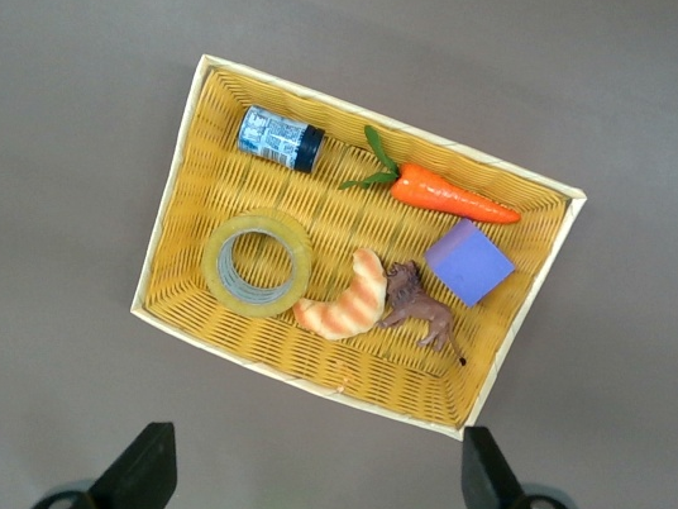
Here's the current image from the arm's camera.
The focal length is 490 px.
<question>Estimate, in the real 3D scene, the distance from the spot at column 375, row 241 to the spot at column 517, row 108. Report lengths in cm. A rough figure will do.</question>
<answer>21 cm</answer>
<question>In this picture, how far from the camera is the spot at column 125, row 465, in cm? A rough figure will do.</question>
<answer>12 cm</answer>
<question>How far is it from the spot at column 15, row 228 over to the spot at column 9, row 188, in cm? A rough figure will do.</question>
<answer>5 cm</answer>
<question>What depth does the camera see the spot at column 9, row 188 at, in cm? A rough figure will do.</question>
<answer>57 cm</answer>
